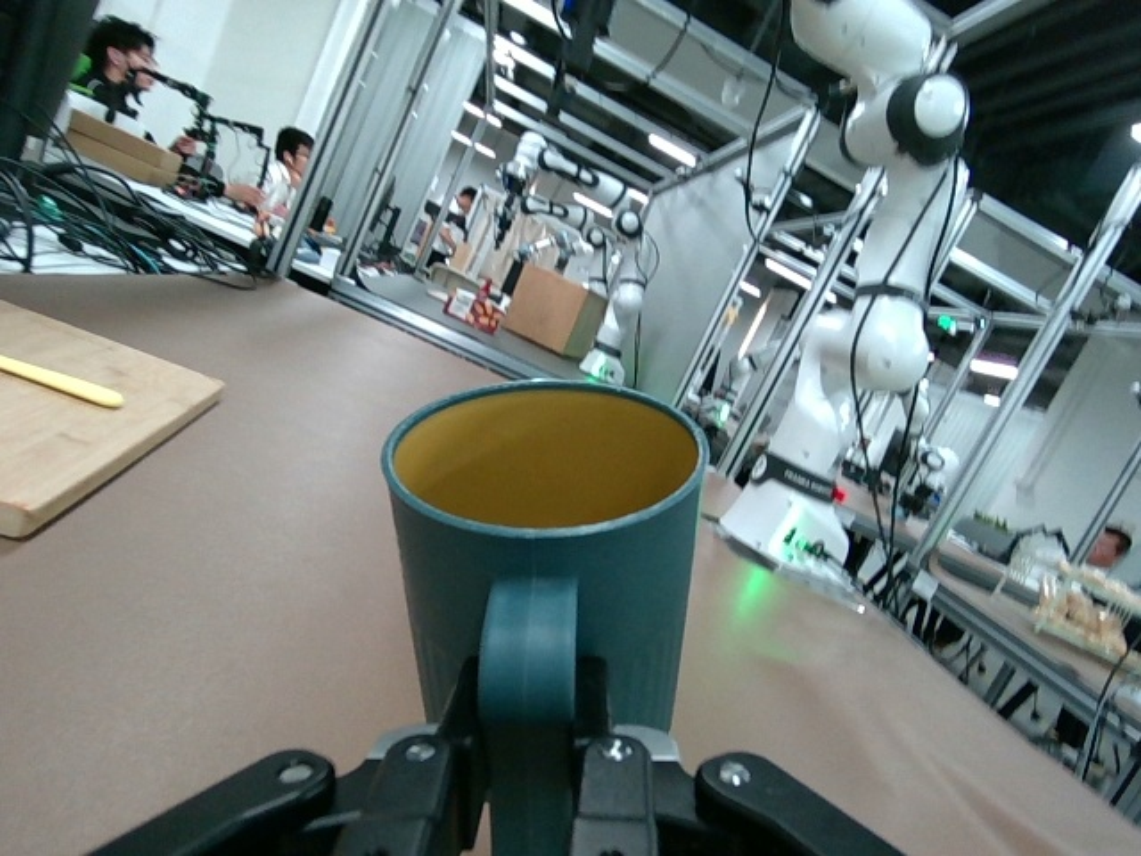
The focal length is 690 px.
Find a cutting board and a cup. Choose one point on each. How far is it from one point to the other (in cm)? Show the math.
Cutting board: pixel (65, 444), depth ≈ 40.1 cm
Cup: pixel (544, 494), depth ≈ 20.9 cm
Gap across the image ≈ 29.0 cm
Depth gap = 40.1 − 20.9 = 19.2 cm
Straight-line distance = √(gap across the image² + depth gap²) = √(29.0² + 19.2²) = 34.8 cm
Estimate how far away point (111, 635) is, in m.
0.296
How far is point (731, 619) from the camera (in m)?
0.696
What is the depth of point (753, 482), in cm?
105.1
